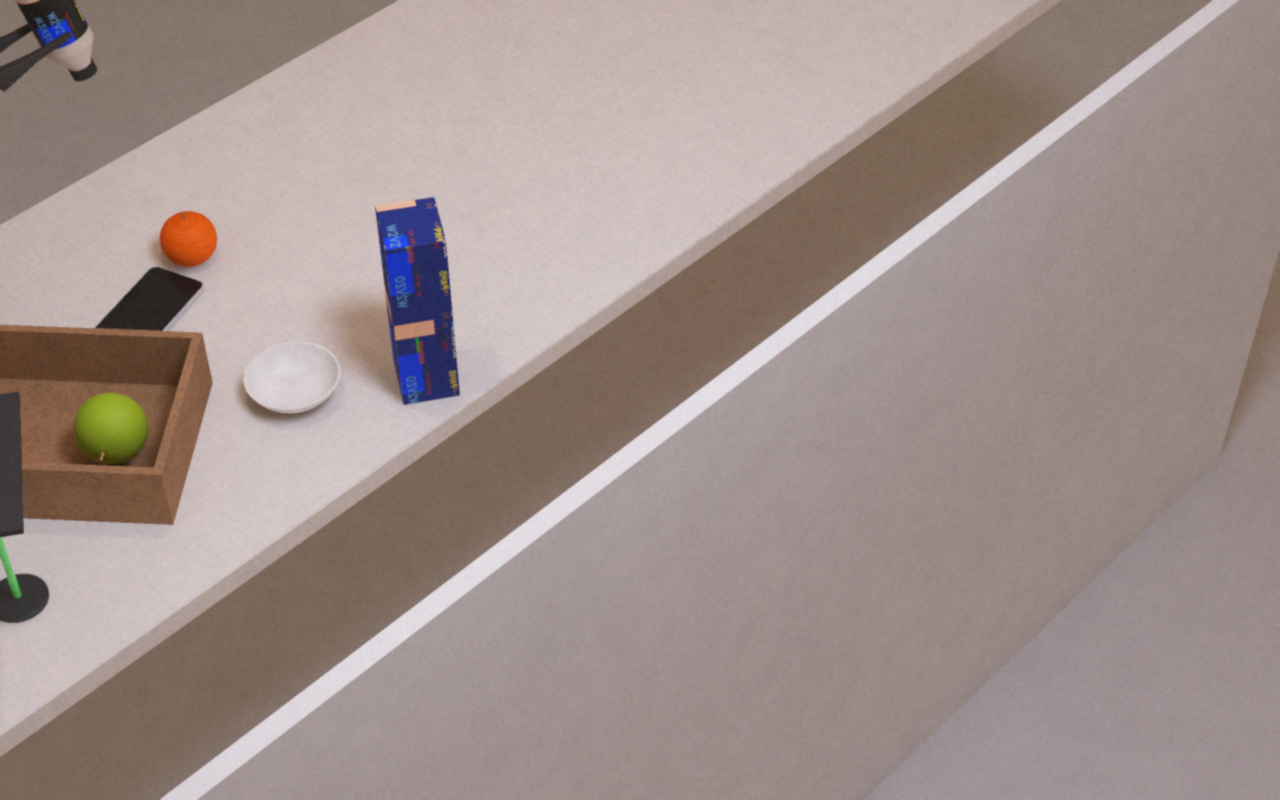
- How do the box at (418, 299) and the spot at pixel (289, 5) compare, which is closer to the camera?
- The box at (418, 299).
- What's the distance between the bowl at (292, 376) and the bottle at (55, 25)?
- 0.49 meters.
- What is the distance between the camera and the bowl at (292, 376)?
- 2.25 meters.
